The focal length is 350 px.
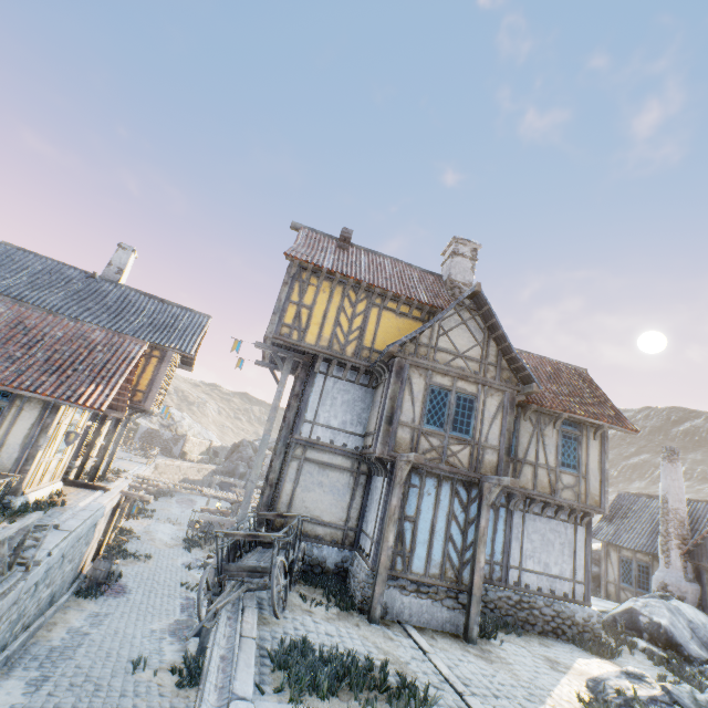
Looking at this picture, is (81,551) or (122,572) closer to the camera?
(81,551)

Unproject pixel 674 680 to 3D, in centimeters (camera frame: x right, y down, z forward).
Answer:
(841, 859, 930)

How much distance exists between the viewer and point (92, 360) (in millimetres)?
12781

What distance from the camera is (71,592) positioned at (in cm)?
1279

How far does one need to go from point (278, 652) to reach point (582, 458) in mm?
11504

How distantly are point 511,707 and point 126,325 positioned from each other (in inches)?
768

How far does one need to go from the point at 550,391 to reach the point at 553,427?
148 cm

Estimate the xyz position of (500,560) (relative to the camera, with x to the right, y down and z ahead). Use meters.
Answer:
(4.83, 6.80, 11.67)

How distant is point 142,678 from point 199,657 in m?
1.57

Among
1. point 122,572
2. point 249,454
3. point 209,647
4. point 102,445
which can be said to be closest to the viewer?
point 209,647

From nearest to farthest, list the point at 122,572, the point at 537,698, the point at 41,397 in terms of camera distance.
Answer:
1. the point at 537,698
2. the point at 41,397
3. the point at 122,572

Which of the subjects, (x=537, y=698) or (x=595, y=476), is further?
(x=595, y=476)

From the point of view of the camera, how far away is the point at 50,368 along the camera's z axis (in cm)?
1170

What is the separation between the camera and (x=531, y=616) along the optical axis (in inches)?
439

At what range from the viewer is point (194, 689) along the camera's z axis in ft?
26.1

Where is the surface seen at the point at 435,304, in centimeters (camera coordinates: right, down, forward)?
(312, -189, 1358)

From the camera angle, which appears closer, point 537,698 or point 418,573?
point 537,698

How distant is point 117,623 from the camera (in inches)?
450

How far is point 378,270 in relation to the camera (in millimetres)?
14680

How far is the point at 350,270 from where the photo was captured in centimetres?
1355

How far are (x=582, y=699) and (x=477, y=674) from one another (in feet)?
6.85

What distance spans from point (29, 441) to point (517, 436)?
15695 millimetres

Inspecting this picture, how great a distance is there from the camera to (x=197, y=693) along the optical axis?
24.6 feet
